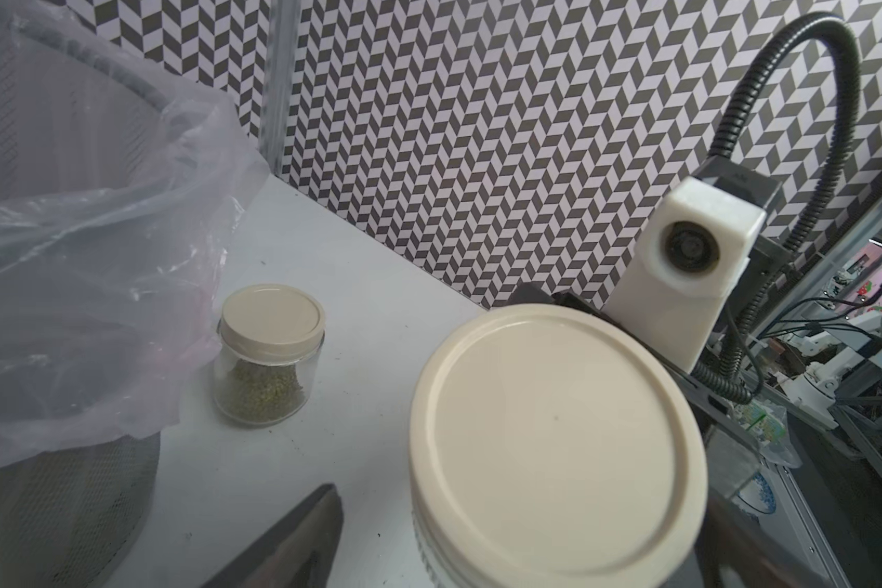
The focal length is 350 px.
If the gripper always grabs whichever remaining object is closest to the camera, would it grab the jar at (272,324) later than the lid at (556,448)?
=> yes
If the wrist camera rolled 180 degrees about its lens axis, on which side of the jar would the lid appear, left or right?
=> left
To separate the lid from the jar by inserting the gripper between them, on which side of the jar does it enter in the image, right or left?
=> right
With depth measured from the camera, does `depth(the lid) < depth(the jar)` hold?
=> yes
